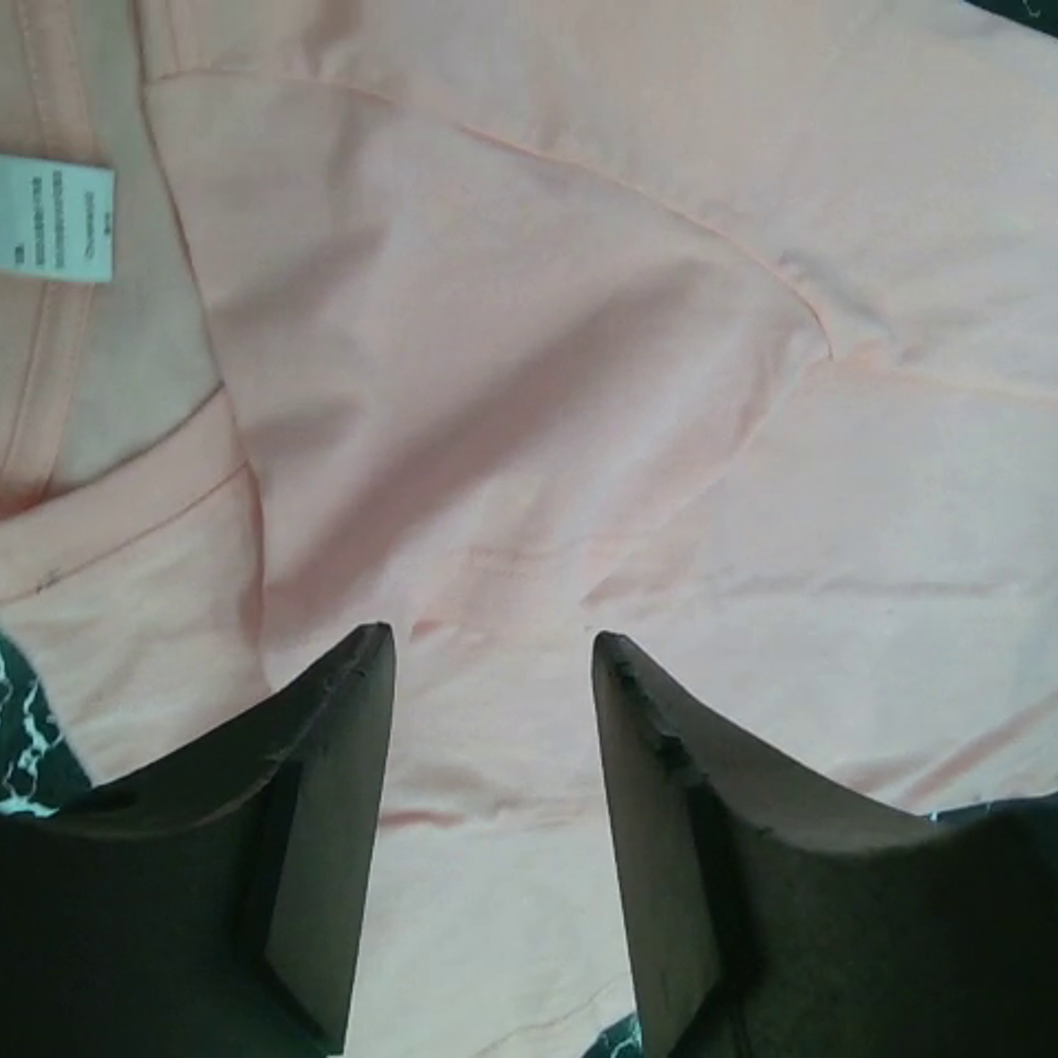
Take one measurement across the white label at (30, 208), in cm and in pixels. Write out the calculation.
Actual span ≈ 2.6 cm
Opposite edges: (21, 275), (37, 159)
Span in pixels = √((37 − 21)² + (275 − 159)²) = 117 px
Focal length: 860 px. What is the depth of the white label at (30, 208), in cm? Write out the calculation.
Distance = focal length × actual span ÷ span in pixels = 860 × 2.6 ÷ 117 = 19.1 cm
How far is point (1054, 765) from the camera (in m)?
0.467
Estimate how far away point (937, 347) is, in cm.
32.6
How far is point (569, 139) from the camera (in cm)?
24.2
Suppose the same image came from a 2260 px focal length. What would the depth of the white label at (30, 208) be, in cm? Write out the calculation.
Distance = focal length × actual span ÷ span in pixels = 2260 × 2.6 ÷ 117 = 50.2 cm
